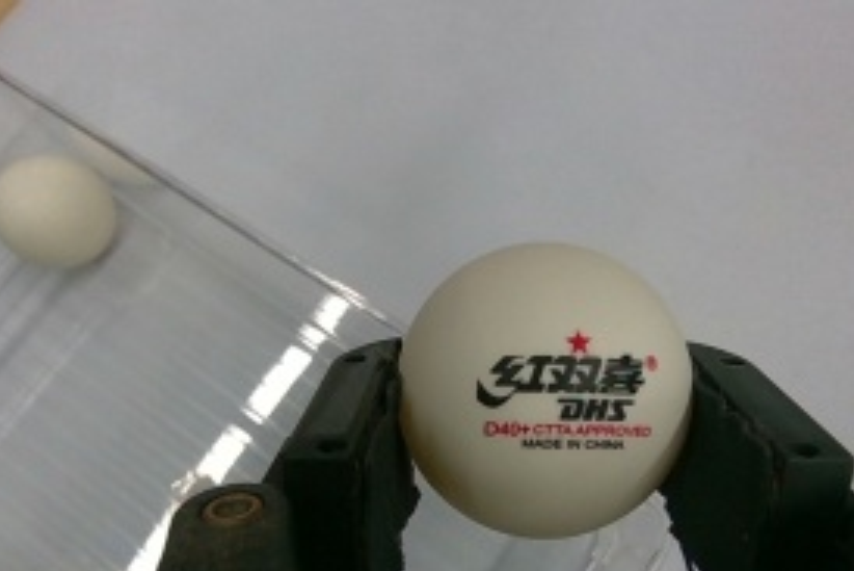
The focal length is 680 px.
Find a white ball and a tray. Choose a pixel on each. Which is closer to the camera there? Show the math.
White ball: pixel (48, 198), depth ≈ 23.0 cm
Tray: pixel (38, 397), depth ≈ 25.5 cm
Compare the depths: 23.0 < 25.5
Closer to the camera: white ball
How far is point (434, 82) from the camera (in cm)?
27.9
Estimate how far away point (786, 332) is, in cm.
25.6
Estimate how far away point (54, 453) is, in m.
0.25
